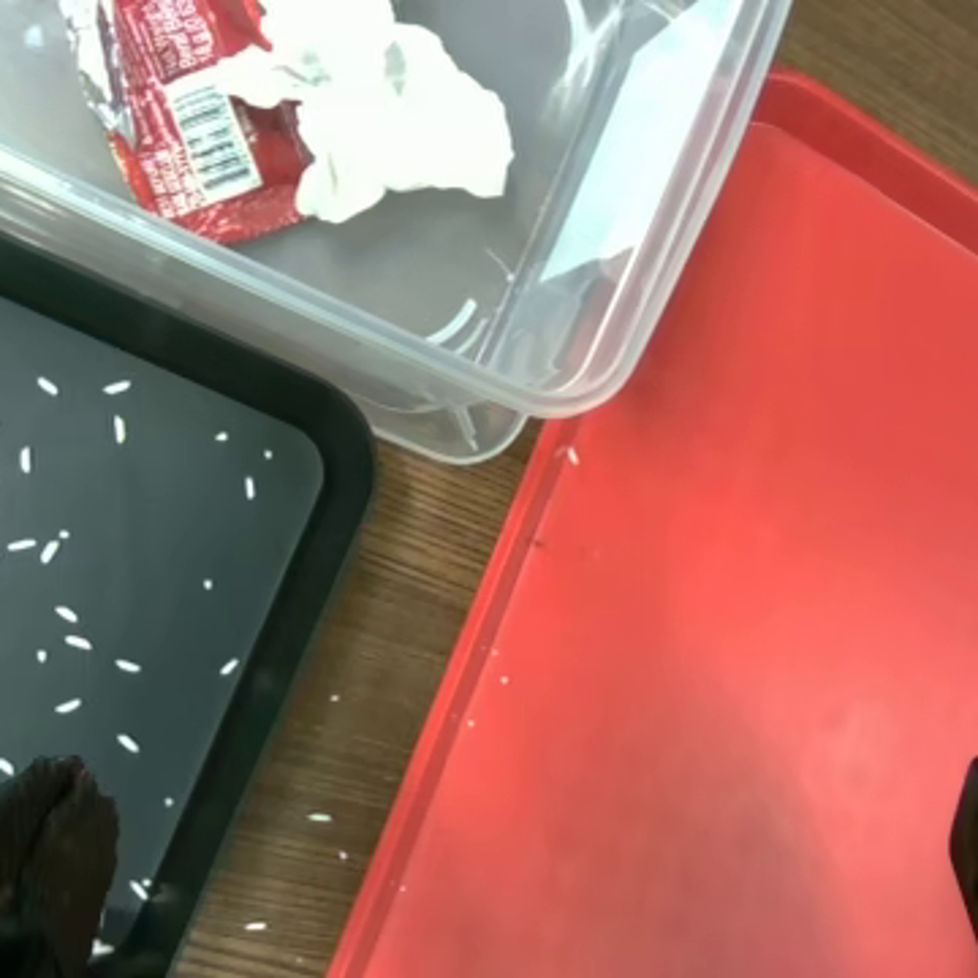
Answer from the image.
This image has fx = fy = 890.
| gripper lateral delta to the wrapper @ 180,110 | left by 3.8 in |
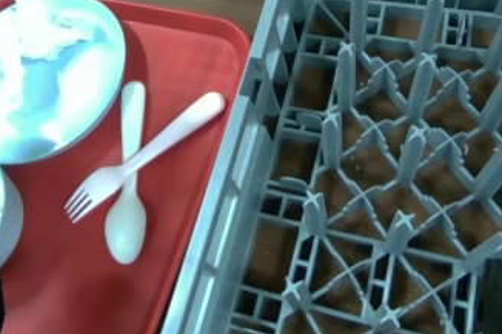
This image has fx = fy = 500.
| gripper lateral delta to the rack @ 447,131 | right by 6.1 in |
